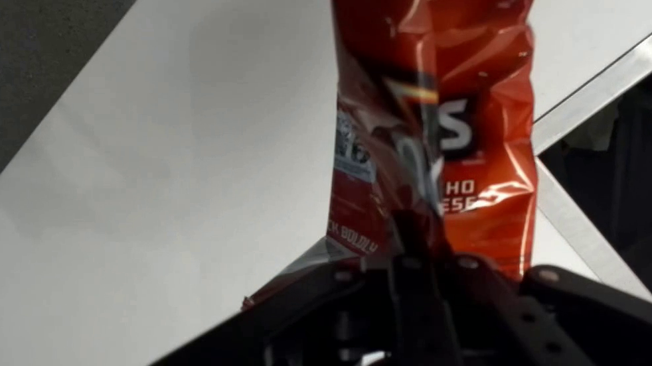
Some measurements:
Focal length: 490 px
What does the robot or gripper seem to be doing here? Handling a bag of chips
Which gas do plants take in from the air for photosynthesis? Carbon dioxide
From where this photo was taken, how far away is the spot at (x=209, y=5)? Use centimeters. about 26.9cm
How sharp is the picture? It is somewhat blurry, especially around the gripper and the middle of the item it is near.
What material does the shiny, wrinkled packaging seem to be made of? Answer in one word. Plastic
depth of the crinkly red-orange bag at pixel (x=490, y=133)
Use centimeters. about 14.3cm
